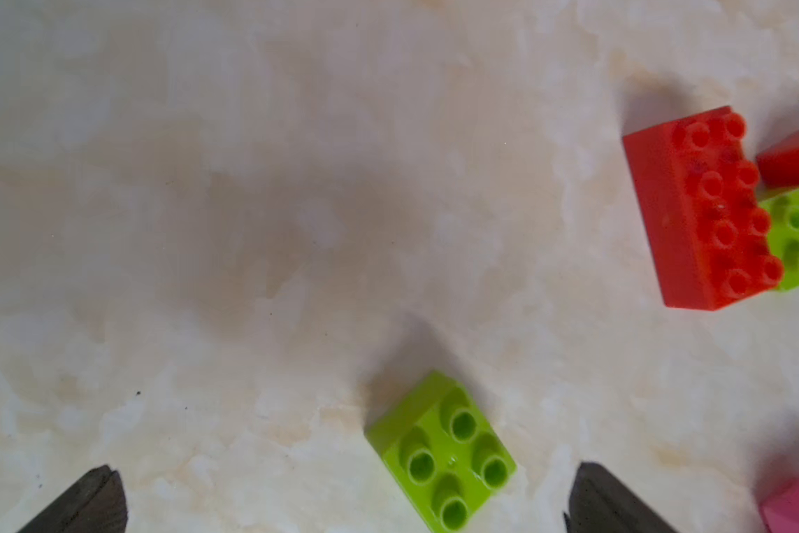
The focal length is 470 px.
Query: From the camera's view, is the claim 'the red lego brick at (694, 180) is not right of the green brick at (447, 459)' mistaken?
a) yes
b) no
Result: a) yes
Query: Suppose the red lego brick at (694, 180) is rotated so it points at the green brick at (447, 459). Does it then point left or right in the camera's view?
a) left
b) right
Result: a) left
